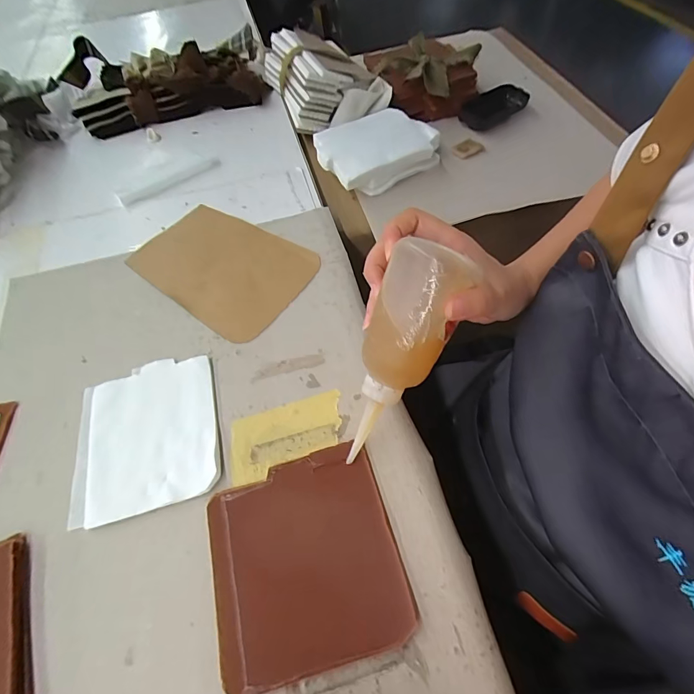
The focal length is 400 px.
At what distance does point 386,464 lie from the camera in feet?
1.024

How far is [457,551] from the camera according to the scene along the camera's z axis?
0.922ft

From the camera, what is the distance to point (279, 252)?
443mm

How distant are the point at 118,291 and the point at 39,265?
0.360 feet

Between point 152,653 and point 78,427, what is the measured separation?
192mm

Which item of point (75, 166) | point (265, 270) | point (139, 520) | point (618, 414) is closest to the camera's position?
point (618, 414)

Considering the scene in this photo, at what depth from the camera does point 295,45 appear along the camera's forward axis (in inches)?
22.27

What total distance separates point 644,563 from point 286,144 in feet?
1.871

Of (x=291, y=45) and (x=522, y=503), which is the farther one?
(x=291, y=45)

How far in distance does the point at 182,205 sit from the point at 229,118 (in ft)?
0.647

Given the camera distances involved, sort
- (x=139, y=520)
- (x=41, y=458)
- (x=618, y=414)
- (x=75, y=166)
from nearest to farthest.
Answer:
1. (x=618, y=414)
2. (x=139, y=520)
3. (x=41, y=458)
4. (x=75, y=166)

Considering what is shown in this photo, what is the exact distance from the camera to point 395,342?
0.887 feet

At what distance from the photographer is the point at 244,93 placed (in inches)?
23.44

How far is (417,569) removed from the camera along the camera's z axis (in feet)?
0.899

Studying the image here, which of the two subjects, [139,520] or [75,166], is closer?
[139,520]

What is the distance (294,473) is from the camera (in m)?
0.313

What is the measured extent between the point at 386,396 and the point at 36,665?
0.293 metres

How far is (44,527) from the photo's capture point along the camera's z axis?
308 mm

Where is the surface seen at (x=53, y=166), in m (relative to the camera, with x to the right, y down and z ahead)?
(-0.422, -0.260, 0.571)

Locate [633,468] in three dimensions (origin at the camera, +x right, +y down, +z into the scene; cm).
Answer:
(17.6, 7.5, 24.3)

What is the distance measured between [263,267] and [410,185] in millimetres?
247

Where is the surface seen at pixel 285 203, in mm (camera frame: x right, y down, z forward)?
(-76, -177, 490)

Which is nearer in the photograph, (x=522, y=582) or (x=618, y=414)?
(x=618, y=414)
